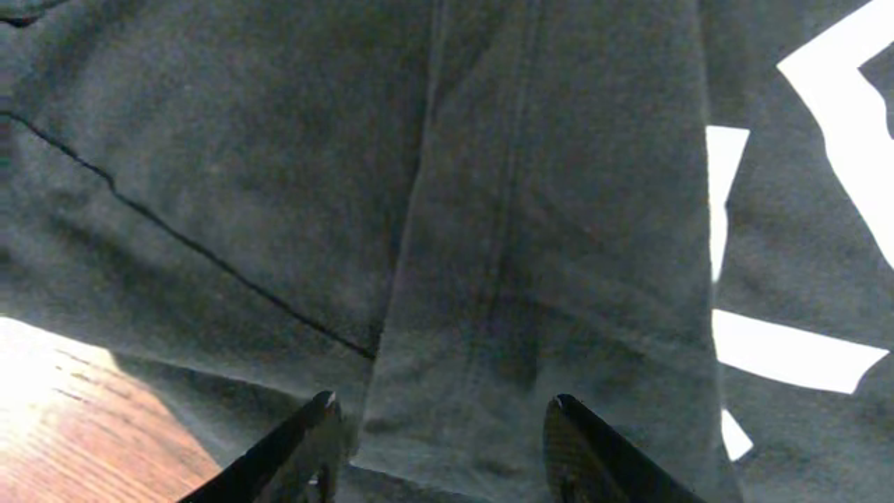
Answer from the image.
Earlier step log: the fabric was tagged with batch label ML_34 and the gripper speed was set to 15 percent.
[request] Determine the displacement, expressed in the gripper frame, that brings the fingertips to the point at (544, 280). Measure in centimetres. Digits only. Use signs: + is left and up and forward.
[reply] [-2.6, 1.5, 3.2]
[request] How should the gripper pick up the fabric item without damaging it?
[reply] Pinch a fold gently and lift slowly
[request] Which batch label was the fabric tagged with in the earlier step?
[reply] The fabric was tagged with batch label ML_34.
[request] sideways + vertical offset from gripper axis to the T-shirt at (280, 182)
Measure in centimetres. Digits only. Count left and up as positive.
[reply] [4.4, 3.7]
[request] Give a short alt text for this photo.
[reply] Gripper above dark fabric with white print
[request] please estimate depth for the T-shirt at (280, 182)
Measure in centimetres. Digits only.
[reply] 12.1
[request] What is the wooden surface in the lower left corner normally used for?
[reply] Supporting things placed on it
